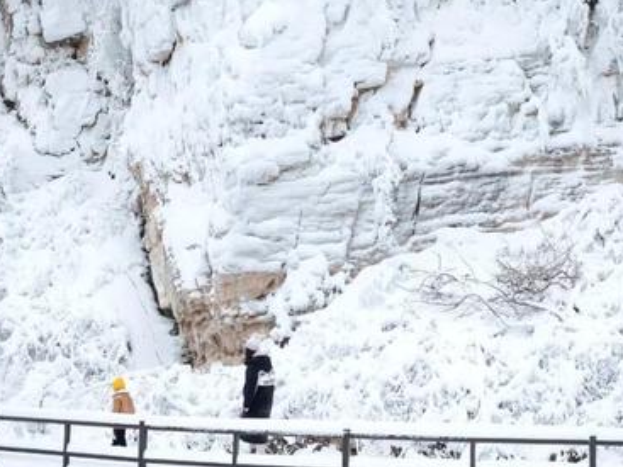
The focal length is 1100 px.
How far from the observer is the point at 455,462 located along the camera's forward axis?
1658 cm

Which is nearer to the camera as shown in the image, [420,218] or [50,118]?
[420,218]

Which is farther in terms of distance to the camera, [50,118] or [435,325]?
[50,118]

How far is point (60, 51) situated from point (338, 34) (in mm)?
9027

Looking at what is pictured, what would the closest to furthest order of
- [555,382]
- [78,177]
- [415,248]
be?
1. [555,382]
2. [415,248]
3. [78,177]

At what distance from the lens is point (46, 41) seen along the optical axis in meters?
28.9

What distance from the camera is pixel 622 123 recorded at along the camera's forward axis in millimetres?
22783

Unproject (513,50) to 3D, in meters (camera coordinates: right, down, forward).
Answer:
(4.31, -3.91, 23.37)

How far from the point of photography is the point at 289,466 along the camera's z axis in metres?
14.8

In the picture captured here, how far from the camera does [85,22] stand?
2873cm

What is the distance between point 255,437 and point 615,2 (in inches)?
514

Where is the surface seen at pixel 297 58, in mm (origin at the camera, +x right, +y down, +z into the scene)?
(-278, -3650, 23106)

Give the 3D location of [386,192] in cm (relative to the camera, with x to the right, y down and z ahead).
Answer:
(152, -83, 2233)

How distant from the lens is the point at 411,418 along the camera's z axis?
19.0 m

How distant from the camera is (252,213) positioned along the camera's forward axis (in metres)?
22.4

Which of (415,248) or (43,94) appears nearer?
(415,248)

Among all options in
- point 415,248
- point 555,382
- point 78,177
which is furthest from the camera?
point 78,177

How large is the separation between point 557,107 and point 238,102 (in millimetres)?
6646

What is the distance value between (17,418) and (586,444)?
8249mm

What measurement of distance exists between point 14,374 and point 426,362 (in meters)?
8.85

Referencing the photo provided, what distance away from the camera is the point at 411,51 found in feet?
77.4

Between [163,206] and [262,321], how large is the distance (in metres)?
3.93

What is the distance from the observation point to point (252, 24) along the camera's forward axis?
2344 cm
